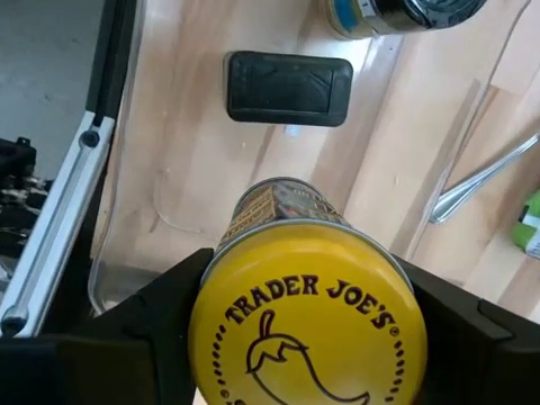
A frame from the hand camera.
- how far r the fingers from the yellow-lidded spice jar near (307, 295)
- 4.2 cm from the fingertips.
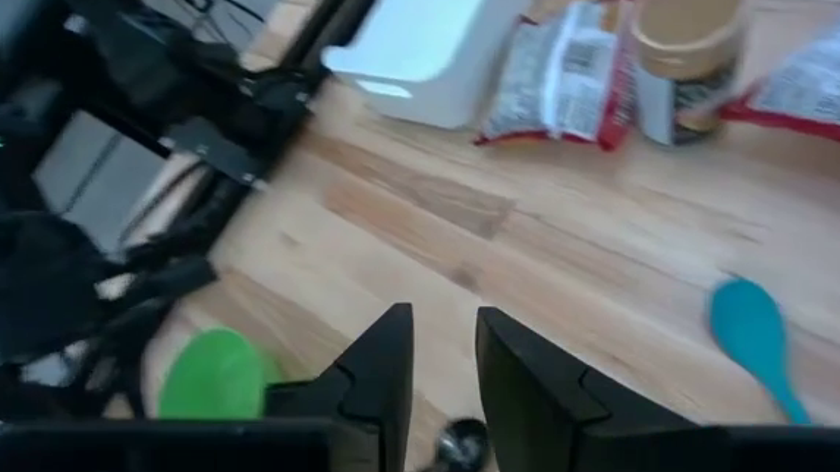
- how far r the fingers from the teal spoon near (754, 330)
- 26.2 cm from the fingertips.
